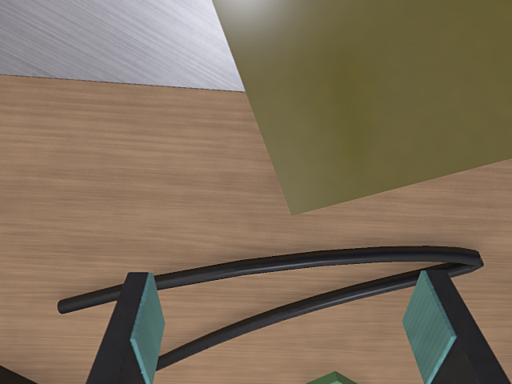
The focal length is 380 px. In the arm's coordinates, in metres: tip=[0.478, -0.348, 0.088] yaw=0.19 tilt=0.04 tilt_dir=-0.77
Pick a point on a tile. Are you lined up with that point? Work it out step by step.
Tile: at (373, 90)
Going straight down, the gripper lands at: (274, 196)
Offset right in the picture ≈ 0.027 m
Offset up in the picture ≈ 0.045 m
Picture right, in the arm's axes = (cos(yaw), sin(yaw)) = (cos(0.19), sin(0.19)) = (0.982, 0.189)
Picture up, in the arm's axes = (-sin(yaw), cos(yaw)) = (-0.189, 0.982)
Move = offset right * picture right + offset up * picture up = 0.027 * (0.982, 0.189) + 0.045 * (-0.189, 0.982) = (0.018, 0.049) m
New position = tip + move = (0.478, -0.348) + (0.018, 0.049) = (0.496, -0.299) m
Length of the move = sqrt(0.018^2 + 0.049^2) = 0.052 m
Lined up (within 0.02 m)? 0.052 >= 0.02, so no
